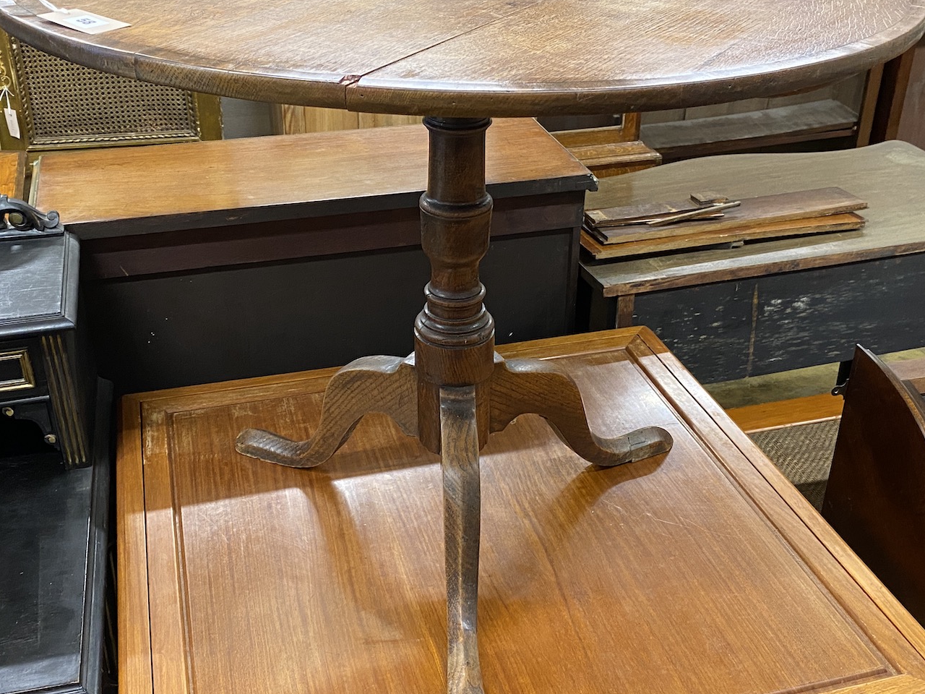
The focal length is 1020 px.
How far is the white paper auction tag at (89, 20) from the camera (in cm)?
92.7
